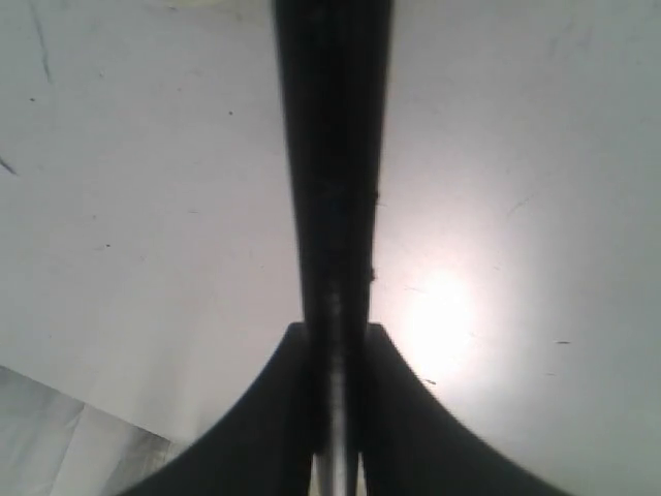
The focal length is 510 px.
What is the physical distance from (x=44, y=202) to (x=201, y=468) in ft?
0.549

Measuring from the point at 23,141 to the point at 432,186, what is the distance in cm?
12.9

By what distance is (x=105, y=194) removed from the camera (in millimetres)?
181

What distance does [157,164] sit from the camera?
15.8 centimetres

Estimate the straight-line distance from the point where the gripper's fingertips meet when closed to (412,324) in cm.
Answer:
10.9

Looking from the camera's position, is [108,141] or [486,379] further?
[486,379]

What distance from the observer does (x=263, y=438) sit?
0.070 metres

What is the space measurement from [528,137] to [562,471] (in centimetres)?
38.2

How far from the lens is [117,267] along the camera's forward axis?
0.238 meters

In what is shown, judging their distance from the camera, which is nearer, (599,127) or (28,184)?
(599,127)

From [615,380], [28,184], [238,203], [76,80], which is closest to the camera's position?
[76,80]

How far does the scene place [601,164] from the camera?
0.119m

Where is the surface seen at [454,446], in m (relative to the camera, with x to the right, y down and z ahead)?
(0.017, 0.029, 0.068)

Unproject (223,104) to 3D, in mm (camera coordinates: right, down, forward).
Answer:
(-27, -30, 129)

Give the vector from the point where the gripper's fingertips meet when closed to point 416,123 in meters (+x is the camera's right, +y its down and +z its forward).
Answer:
(0.019, -0.056, 0.000)

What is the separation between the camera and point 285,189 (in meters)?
0.155

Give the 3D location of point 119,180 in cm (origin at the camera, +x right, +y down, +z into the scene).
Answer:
(-7.0, -1.5, 17.1)

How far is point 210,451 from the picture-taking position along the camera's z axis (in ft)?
0.220

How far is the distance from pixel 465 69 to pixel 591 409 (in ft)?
0.757

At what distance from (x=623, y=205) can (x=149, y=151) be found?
131 millimetres

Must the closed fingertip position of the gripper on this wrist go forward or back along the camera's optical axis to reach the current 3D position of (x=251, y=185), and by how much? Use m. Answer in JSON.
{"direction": "forward", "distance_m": 0.037}

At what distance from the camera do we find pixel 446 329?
0.714ft

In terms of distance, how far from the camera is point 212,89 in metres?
0.125

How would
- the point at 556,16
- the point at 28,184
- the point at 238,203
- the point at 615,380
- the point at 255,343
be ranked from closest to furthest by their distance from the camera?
the point at 556,16, the point at 238,203, the point at 28,184, the point at 615,380, the point at 255,343

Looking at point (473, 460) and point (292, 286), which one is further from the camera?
point (292, 286)

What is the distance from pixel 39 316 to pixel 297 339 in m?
0.313

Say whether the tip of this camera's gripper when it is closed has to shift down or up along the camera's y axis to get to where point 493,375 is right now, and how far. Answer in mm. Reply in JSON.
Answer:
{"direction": "down", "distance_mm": 43}
